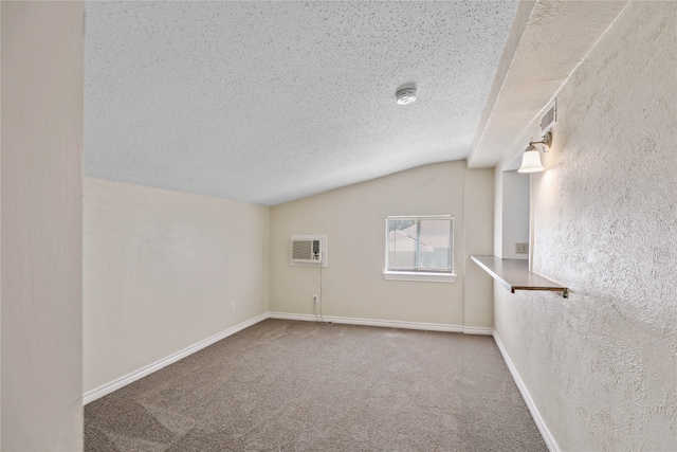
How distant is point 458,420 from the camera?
90.9 inches

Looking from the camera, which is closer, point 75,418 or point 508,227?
point 75,418

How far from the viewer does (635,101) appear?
1211 millimetres

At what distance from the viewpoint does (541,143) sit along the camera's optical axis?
2.18 metres

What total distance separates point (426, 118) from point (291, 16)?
1628mm

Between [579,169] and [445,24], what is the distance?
97 centimetres

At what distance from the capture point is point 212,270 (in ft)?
12.7

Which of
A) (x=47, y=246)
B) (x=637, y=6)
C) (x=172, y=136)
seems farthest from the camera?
(x=172, y=136)

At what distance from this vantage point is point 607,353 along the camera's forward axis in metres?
1.36

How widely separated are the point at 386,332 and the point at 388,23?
365 cm

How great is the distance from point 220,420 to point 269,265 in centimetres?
292

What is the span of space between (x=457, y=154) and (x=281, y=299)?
3161mm

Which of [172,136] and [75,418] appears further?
[172,136]

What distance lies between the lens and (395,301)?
458cm

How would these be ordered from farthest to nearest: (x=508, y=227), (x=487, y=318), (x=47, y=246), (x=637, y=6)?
1. (x=487, y=318)
2. (x=508, y=227)
3. (x=637, y=6)
4. (x=47, y=246)

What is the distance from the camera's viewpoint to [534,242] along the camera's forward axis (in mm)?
2441

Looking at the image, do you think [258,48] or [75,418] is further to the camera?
[258,48]

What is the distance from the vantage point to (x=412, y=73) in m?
1.93

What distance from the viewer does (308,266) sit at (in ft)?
16.1

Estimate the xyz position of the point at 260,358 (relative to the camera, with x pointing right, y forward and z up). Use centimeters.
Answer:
(-79, 340, -134)

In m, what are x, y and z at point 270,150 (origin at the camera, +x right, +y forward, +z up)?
(-0.55, 2.69, 0.60)

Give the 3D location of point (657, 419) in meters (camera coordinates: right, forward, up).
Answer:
(1.01, 1.06, -0.61)

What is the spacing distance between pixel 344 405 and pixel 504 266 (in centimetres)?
174
